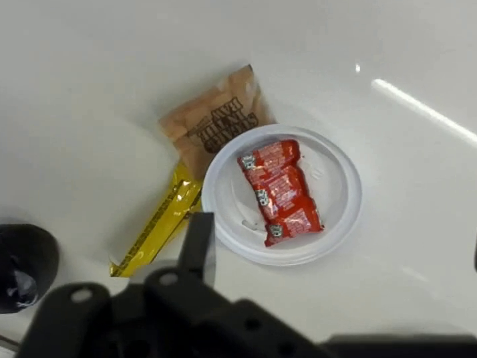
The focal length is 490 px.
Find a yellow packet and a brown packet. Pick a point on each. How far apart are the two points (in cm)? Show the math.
Yellow packet: pixel (180, 204), depth: about 29.6 cm
Brown packet: pixel (228, 110), depth: about 27.6 cm
Difference across the image: about 6.2 cm
Depth difference = 29.6 - 27.6 = 2.0 cm
Straight-line distance = sqrt(difference across the image^2 + depth difference^2) = sqrt(6.2^2 + 2.0^2) = 6.5 cm
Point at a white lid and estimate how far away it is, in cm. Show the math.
Pixel: (329, 168)
Edges: (205, 179), (359, 212)
Span in pixels = sqrt((359 - 205)^2 + (212 - 179)^2) = 157 px
True span: about 9.6 cm
Depth = focal length * true span / span in pixels = 490 * 9.6 / 157 = 30.0 cm
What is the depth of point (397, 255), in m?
0.315
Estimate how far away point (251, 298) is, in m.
0.335
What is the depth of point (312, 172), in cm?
29.3
